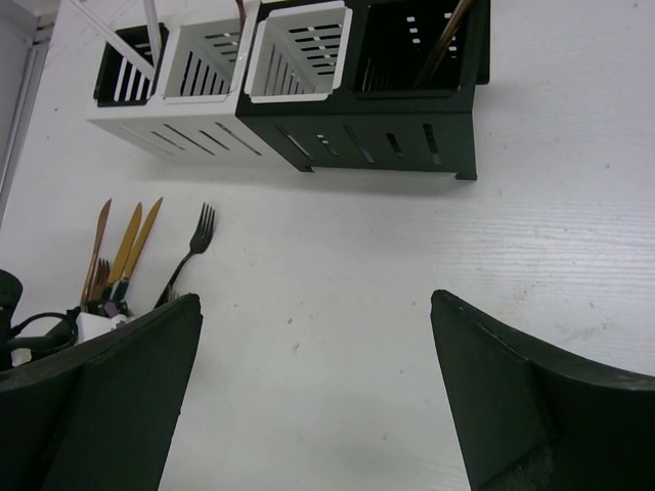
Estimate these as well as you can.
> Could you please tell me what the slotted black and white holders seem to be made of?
They seem to be made of plastic.
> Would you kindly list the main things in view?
There are black and white slotted holders, several knives and forks, a dark cable, and two dark gripper fingers on or above a white surface.
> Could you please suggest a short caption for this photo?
Cutlery and slotted holders on a white table
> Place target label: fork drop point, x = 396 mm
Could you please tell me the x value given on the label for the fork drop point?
396 mm
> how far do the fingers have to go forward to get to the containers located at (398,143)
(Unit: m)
0.196
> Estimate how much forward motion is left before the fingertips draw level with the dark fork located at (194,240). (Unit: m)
0.237
